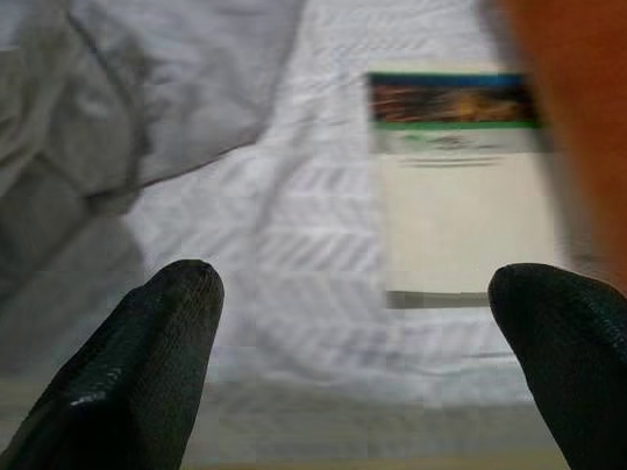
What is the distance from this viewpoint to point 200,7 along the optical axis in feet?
1.866

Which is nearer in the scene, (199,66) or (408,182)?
(408,182)

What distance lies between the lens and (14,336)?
337mm

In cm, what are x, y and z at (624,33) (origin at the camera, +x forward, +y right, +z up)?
(34.0, 22.9, 14.8)

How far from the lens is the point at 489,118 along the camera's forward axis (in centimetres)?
44.3

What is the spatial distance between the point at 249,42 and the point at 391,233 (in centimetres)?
29.3

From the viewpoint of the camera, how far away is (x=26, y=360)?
1.096 feet

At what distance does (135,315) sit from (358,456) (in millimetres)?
408

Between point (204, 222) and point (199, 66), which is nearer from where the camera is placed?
point (204, 222)

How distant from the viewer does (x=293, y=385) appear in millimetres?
333

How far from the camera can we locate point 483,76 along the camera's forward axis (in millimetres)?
486

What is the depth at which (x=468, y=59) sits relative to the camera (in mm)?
508

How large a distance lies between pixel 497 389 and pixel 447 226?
4.96 inches

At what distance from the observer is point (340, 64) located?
519 millimetres

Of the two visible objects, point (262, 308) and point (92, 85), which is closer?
point (262, 308)

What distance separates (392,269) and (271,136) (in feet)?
0.590

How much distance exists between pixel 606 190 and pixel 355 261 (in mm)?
174

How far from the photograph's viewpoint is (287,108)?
0.472 meters

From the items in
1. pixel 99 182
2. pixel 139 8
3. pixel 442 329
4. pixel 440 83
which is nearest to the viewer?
pixel 442 329

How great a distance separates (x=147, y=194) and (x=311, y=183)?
138mm

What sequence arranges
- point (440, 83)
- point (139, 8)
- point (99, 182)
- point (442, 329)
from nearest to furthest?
point (442, 329) → point (99, 182) → point (440, 83) → point (139, 8)

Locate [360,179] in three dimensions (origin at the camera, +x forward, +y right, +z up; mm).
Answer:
(403, 40, 47)

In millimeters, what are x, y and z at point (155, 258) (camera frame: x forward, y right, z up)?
(363, -120, -19)
